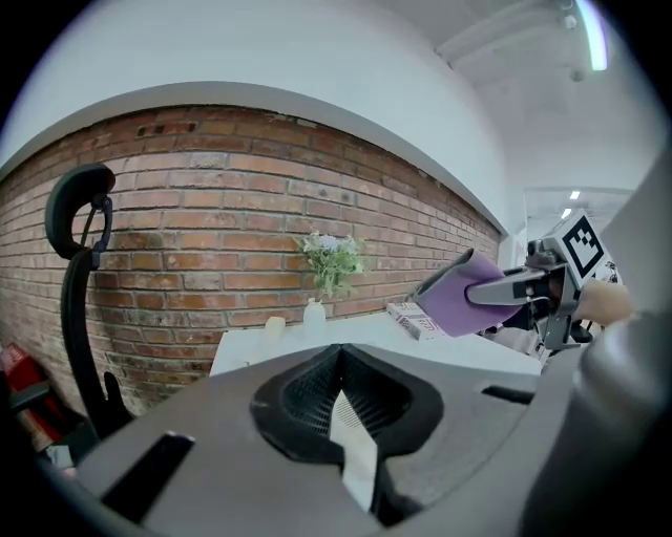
Query: Estimate depth: the point at (351, 239). Tell me briefly.
Result: Close to 41.5 centimeters.
Query: What depth would a depth sensor at the camera report for the point at (480, 320)? Tell me briefly.
Result: 16.8 centimeters.
Query: what depth is the point at (393, 205) at
Tell me briefly.
Result: Maybe 64.1 centimeters.
Query: closer one? the point at (431, 221) / the point at (305, 214)
Tell me briefly.
Result: The point at (305, 214), I think.
Query: As seen in the photo, which lies farther from the camera: the point at (471, 331) or the point at (232, 273)? Answer in a sentence.
Result: I'd go with the point at (232, 273).
Query: Give me the direct distance from the point at (480, 320) to the point at (471, 331). Answer in a sentence.
Result: My estimate is 2.4 centimeters.
